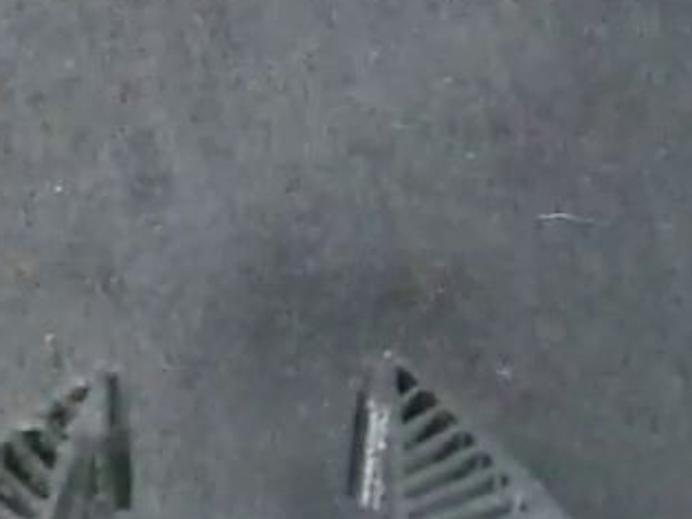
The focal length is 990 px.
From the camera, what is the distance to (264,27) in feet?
0.534

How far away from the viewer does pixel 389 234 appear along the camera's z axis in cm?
16.3

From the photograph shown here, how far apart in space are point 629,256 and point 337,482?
0.195ft

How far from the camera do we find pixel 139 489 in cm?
15.3

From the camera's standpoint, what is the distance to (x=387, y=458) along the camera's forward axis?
11.3 centimetres

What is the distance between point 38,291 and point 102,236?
0.53 inches

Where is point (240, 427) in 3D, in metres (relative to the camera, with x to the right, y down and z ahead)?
(-0.017, 0.027, 0.157)

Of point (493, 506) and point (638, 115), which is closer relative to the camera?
point (493, 506)

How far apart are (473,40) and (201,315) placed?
0.063m

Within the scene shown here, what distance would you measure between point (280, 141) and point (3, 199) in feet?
0.149

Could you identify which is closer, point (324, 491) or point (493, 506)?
point (493, 506)

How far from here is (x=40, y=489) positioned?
0.338ft

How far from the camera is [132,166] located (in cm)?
15.8

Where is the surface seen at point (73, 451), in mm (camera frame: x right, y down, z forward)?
(-30, 22, 109)

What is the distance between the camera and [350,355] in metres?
0.161

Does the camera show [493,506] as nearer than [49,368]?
Yes

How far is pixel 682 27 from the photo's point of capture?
0.174 m

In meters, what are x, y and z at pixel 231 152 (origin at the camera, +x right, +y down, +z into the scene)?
(-0.018, -0.017, 0.160)

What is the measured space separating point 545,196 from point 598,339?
0.024 meters

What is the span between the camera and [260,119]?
161 mm

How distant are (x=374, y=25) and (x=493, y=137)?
2.7 cm
